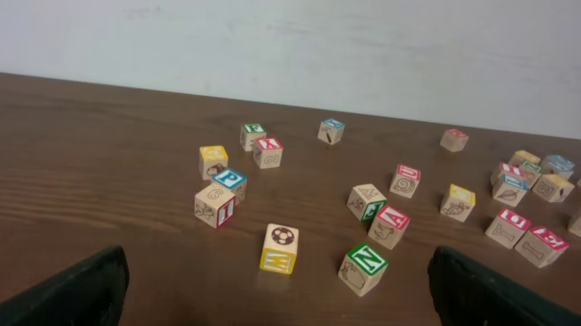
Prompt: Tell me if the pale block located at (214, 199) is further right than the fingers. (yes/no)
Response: No.

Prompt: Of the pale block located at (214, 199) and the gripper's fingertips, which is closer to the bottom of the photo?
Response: The gripper's fingertips.

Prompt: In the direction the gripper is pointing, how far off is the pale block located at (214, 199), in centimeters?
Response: 19.0 cm.

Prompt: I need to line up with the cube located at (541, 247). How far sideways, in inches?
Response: 11.4 in right.

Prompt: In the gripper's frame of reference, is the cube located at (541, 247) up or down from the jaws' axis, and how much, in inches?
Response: 6.6 in down.

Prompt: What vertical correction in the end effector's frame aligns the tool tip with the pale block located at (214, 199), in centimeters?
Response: 10.7 cm down.

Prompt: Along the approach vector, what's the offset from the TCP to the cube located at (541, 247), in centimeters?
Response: 18.7 cm.

